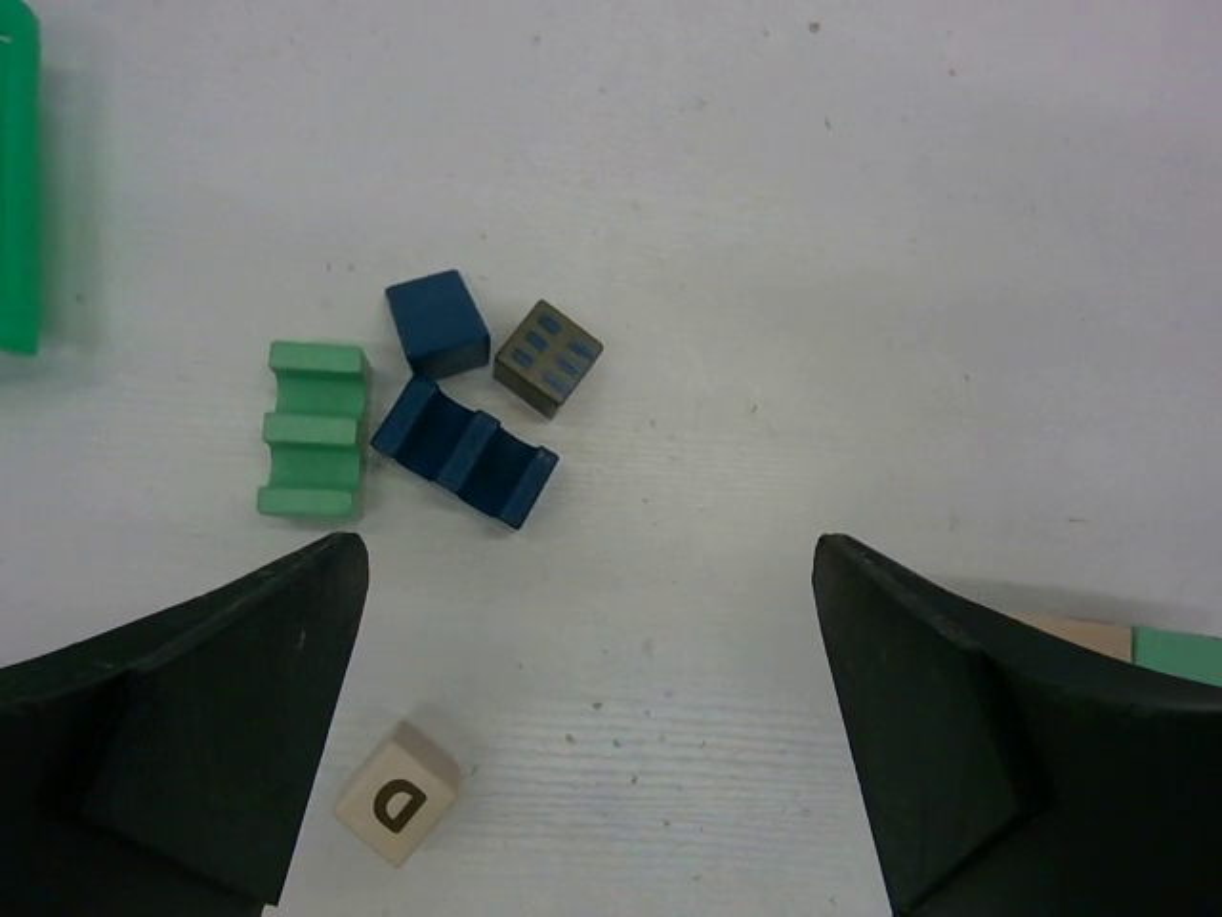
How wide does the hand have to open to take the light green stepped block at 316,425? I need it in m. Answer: 0.032 metres
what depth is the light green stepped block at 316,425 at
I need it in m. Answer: 0.250 metres
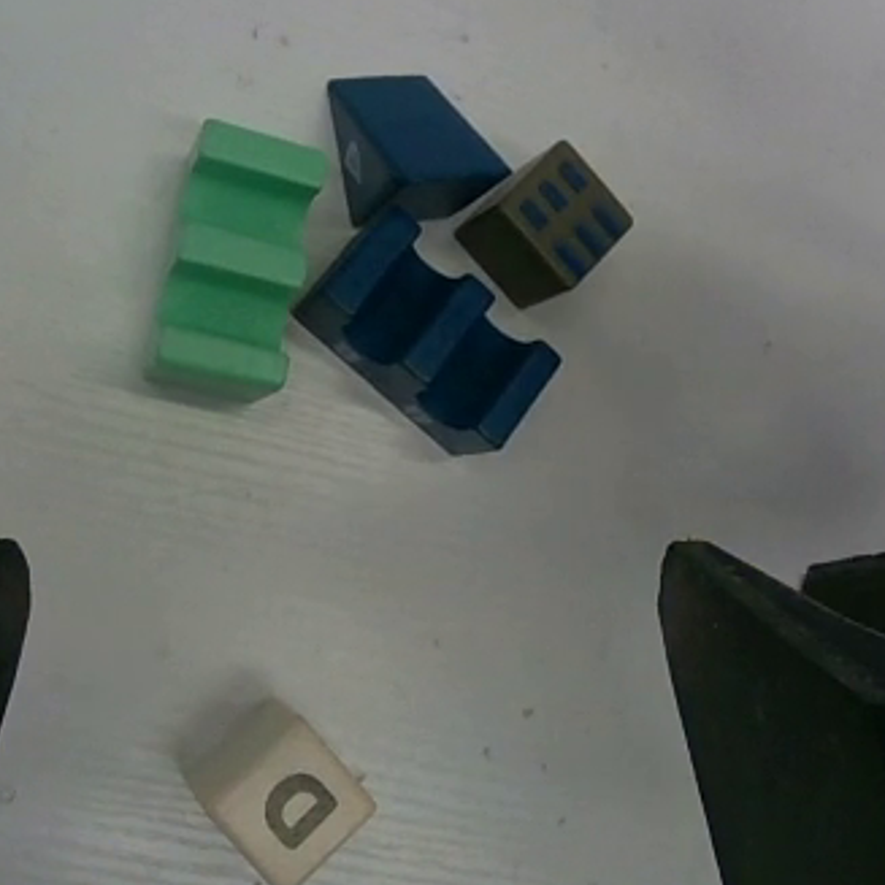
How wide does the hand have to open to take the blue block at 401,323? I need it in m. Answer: 0.037 metres
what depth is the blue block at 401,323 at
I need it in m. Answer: 0.267 metres
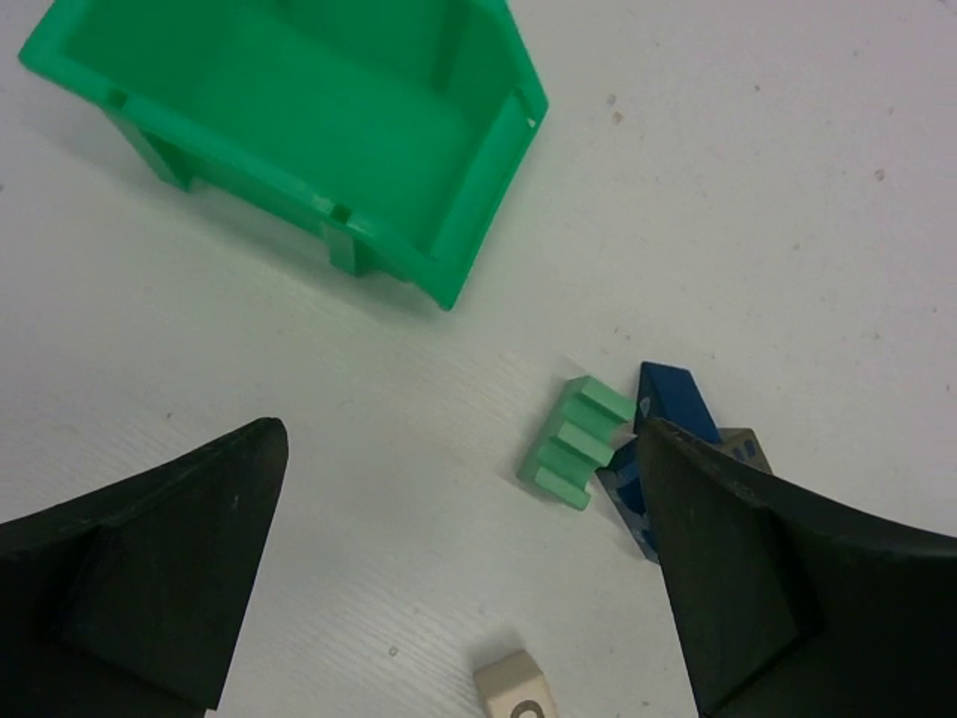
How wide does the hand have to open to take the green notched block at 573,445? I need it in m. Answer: 0.036 metres
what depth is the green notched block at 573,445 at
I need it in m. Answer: 0.280 metres
